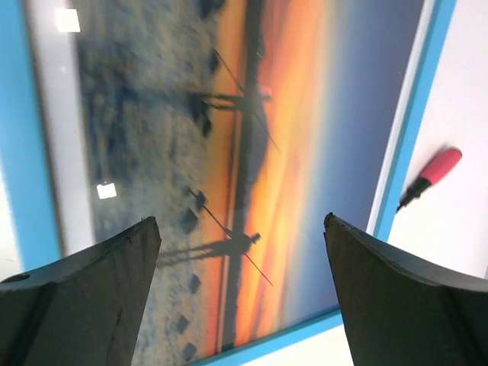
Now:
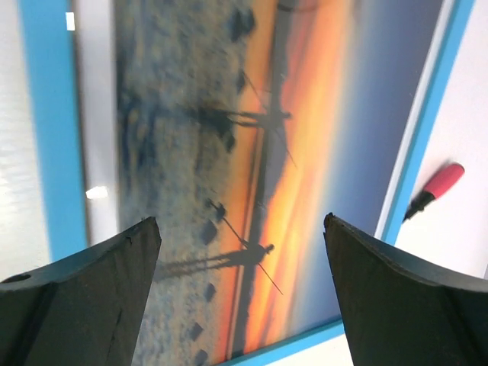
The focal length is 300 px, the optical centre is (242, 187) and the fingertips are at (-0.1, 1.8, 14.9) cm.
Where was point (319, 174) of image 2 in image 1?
[305, 160]
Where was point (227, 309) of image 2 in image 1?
[214, 301]
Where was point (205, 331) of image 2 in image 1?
[192, 323]
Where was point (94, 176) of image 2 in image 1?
[60, 166]
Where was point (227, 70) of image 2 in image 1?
[198, 50]
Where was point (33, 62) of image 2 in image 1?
out of view
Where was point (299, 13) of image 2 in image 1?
out of view
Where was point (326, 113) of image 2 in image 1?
[309, 96]
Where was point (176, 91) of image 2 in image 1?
[143, 72]
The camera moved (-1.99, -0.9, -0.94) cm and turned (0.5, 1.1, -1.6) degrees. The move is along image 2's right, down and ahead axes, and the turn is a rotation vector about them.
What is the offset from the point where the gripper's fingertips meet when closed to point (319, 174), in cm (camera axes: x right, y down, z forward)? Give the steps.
Same point in image 1: (305, 160)
Lens distortion: small
Without the rotation = (305, 160) rotated by (-0.5, -1.1, 1.6) degrees = (300, 164)
Shift in x = 300 − 319 = -19 px
Pixels from centre = 300 − 242 = 58 px
Depth = (focal length × move right − pixels from centre × move ahead) / shift = (300 × (-1.99) − 58 × (-0.94)) / (-19) = (-597 − (-54.52)) / (-19) = -542.48 / (-19) = 28.6 cm
Right of the camera = (x − centre x) × depth / focal length = (319 − 242) × 28.6 / 300 = 7.3 cm
Down from the camera = (y − centre y) × depth / focal length = (174 − 187) × 28.6 / 300 = -1.2 cm
From the fingertips = (right, down, depth) − fingertips = (7.3, -1.2, 28.6) − (-0.1, 1.8, 14.9) = (7.4, -3.0, 13.7) cm
Is that point where the fingertips would close? no
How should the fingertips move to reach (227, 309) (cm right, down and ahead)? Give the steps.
Same point in image 1: (214, 301)
Lens distortion: small
Without the rotation = (214, 301) rotated by (-0.5, -1.1, 1.6) degrees = (205, 303)
Shift in x = 205 − 227 = -22 px
Pixels from centre = 205 − 242 = -37 px
Depth = (focal length × move right − pixels from centre × move ahead) / shift = (300 × (-1.99) − (-37) × (-0.94)) / (-22) = (-597 − 34.78) / (-22) = -631.78 / (-22) = 28.7 cm
Right of the camera = (x − centre x) × depth / focal length = (227 − 242) × 28.7 / 300 = -1.4 cm
Down from the camera = (y − centre y) × depth / focal length = (309 − 187) × 28.7 / 300 = 11.7 cm
From the fingertips = (right, down, depth) − fingertips = (-1.4, 11.7, 28.7) − (-0.1, 1.8, 14.9) = (-1.3, 9.9, 13.8) cm
Is that point where the fingertips would close? no
